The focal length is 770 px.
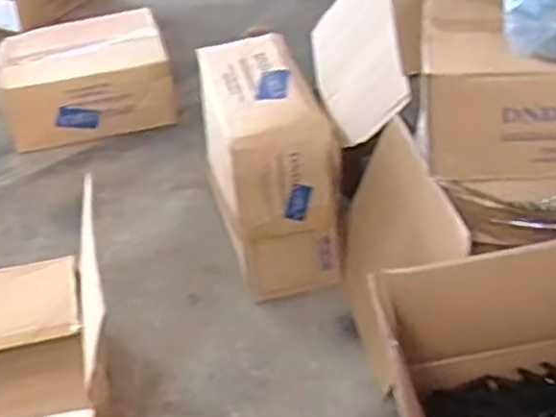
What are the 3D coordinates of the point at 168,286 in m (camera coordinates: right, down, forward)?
(-0.168, 0.120, 1.186)

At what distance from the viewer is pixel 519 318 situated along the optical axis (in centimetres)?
86.0

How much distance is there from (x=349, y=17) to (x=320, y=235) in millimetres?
522

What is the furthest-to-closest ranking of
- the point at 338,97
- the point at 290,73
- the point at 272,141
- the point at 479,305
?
the point at 338,97 → the point at 290,73 → the point at 272,141 → the point at 479,305

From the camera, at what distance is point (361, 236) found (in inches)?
45.61

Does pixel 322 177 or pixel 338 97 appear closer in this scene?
pixel 322 177

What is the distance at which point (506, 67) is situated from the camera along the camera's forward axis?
87.6 cm

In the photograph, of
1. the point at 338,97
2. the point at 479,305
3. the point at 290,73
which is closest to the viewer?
the point at 479,305

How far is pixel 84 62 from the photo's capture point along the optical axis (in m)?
1.56

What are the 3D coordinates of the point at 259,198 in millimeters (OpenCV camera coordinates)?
(-25, -14, 1052)

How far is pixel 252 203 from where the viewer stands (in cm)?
105.5

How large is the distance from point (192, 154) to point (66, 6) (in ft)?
2.94

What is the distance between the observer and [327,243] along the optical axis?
1122 mm

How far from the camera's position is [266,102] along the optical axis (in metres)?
1.06

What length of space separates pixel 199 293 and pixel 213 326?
0.07 m

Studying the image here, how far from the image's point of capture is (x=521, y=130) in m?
0.87

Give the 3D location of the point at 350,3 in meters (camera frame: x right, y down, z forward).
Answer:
(0.134, -0.382, 1.429)

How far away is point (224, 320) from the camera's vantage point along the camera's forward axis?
1148 millimetres

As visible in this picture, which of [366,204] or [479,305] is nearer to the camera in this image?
[479,305]

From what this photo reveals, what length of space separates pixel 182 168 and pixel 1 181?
356 millimetres

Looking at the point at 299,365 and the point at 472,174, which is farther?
the point at 299,365

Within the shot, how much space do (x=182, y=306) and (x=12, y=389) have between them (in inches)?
11.08

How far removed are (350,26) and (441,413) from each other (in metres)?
0.84
